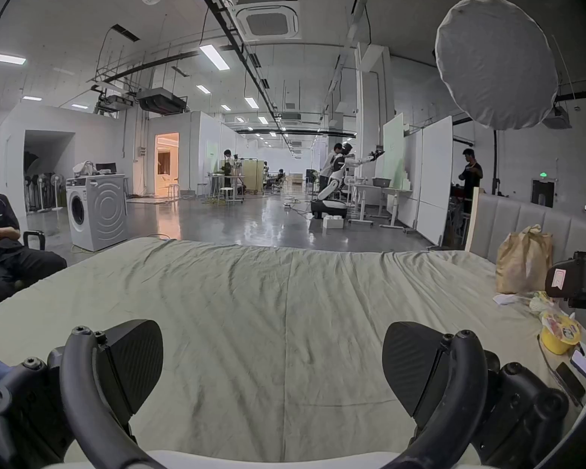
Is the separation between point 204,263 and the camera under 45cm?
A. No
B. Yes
A
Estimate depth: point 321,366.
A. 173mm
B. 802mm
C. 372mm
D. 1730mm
C
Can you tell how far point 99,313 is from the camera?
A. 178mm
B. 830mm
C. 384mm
C
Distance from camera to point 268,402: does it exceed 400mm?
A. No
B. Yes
A
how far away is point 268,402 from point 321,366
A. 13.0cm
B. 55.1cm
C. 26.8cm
A
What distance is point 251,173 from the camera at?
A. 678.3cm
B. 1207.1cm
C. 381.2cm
A
